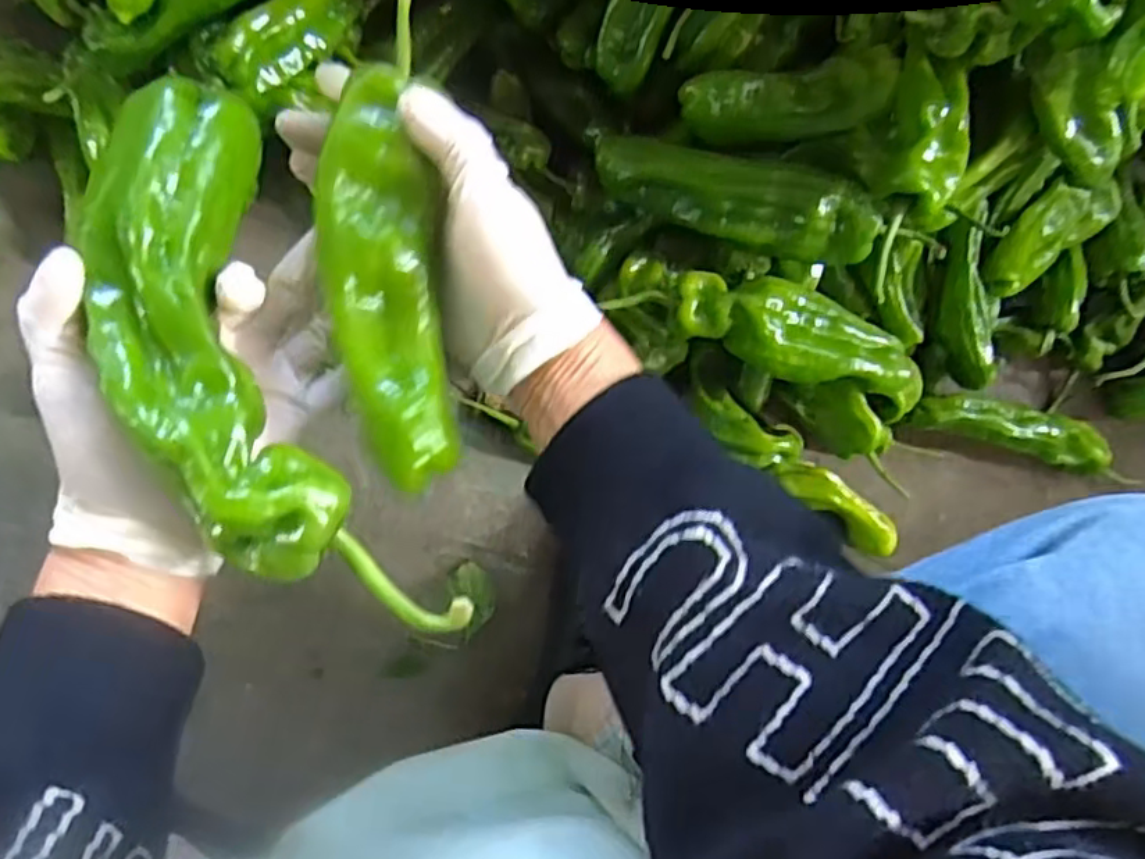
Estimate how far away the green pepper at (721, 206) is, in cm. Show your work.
Opposite edges: (595, 167), (881, 230)
Physical size ≈ 19.2 cm
Size in the image = sqrt((881 - 595)^2 + (230 - 167)^2) = 293 px
Focal length ≈ 840 px
Depth = focal length * physical size / size in the image = 840 * 19.2 / 293 = 55.0 cm
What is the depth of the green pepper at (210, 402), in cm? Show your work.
Opposite edges: (168, 74), (414, 629)
Physical size ≈ 23.1 cm
Size in the image = sqrt((414 - 168)^2 + (629 - 74)^2) = 607 px
Depth = focal length * physical size / size in the image = 840 * 23.1 / 607 = 32.0 cm
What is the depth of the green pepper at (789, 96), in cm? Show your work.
Opposite edges: (679, 113), (898, 79)
Physical size ≈ 14.2 cm
Size in the image = sqrt((898 - 679)^2 + (113 - 79)^2) = 222 px
Depth = focal length * physical size / size in the image = 840 * 14.2 / 222 = 53.7 cm
